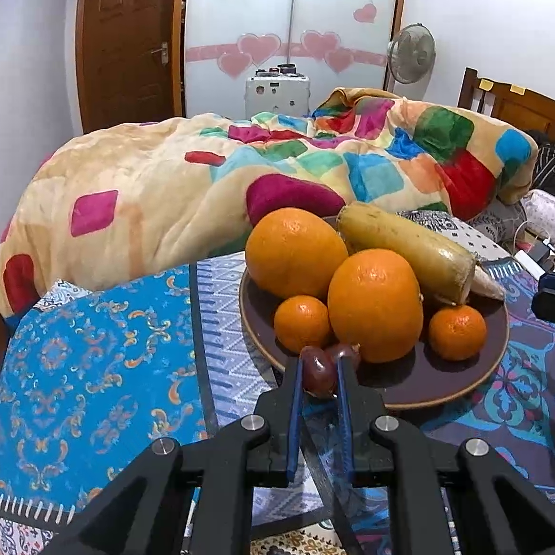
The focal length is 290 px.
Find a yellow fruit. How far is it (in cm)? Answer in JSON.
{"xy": [295, 252], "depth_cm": 16.2}
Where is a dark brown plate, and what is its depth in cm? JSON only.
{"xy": [414, 381], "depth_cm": 15.6}
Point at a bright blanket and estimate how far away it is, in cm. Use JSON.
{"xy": [128, 203], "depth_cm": 36.8}
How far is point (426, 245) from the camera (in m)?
0.168
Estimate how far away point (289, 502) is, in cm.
11.4
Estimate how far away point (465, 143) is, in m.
0.547
